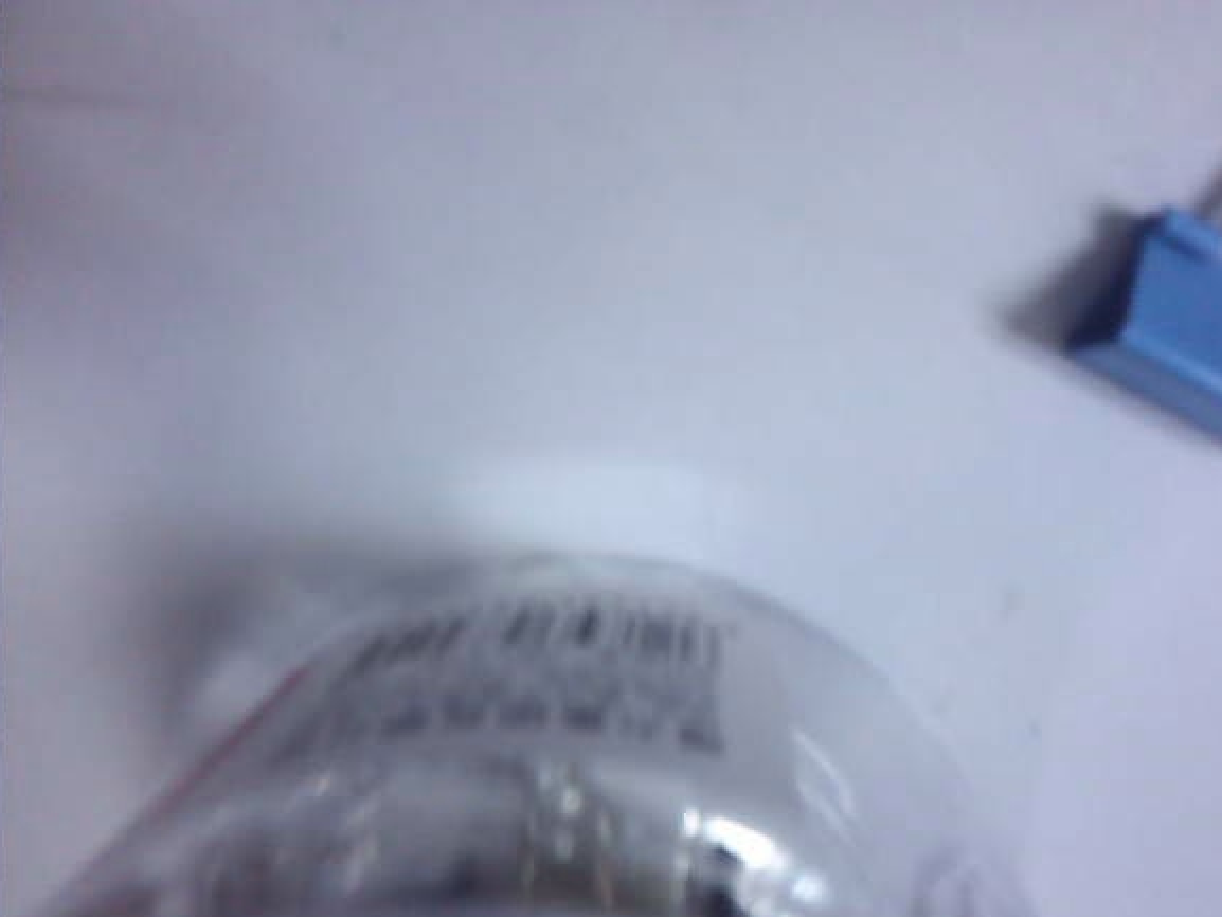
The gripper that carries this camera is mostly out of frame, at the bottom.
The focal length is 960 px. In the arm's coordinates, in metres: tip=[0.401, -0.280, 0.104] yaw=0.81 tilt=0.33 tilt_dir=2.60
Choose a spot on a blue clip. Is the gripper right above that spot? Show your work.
Blue clip: at (1208, 329)
Going straight down, the gripper lands at: (623, 796)
Error right in the picture ≈ 0.057 m
Error up in the picture ≈ 0.056 m
Picture right, in the arm's axes = (cos(yaw), sin(yaw)) = (cos(0.81), sin(0.81)) = (0.689, 0.724)
Picture up, in the arm's axes = (-sin(yaw), cos(yaw)) = (-0.724, 0.689)
Move = error right × picture right + error up × picture up = 0.057 × (0.689, 0.724) + 0.056 × (-0.724, 0.689) = (-0.001, 0.080) m
Goal = tip + move = (0.401, -0.280) + (-0.001, 0.080) = (0.400, -0.200) m
Length of the move = √((-0.001)² + 0.080²) = 0.080 m
Lined up (within 0.02 m)? 0.080 ≥ 0.02, so no
